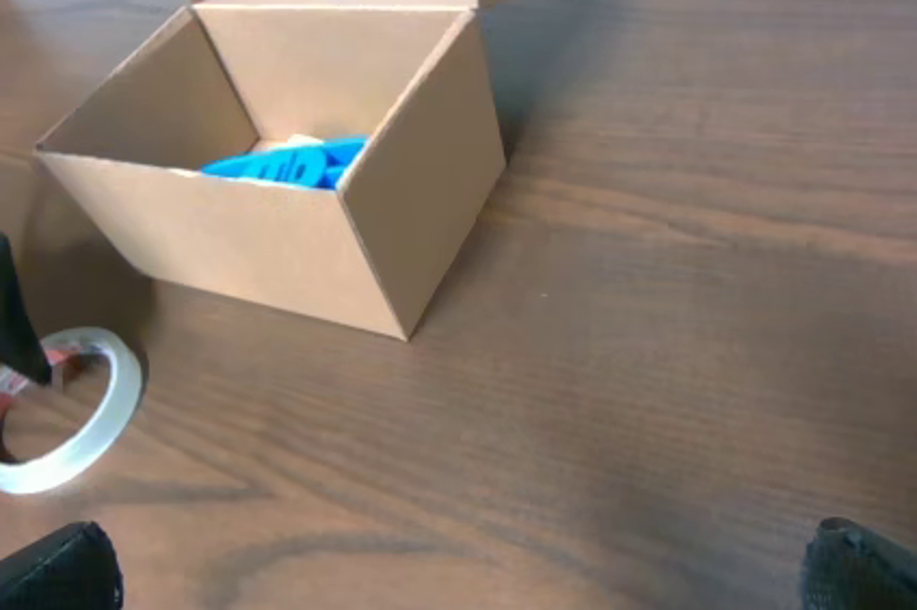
To approach the tape roll at 31,476, should a gripper at the image's centre head right or left in the picture?
=> Left.
Were the tape roll at 31,476 moved across to the gripper's other side, would it appear left of the gripper in the image?
=> No.
